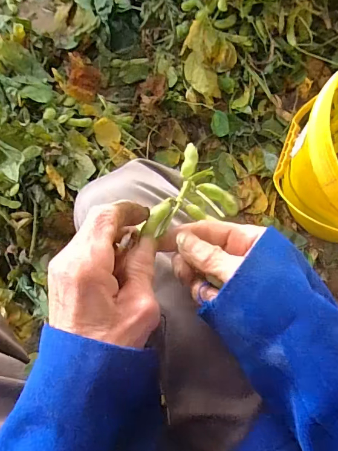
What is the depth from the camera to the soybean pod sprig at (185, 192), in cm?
30.7
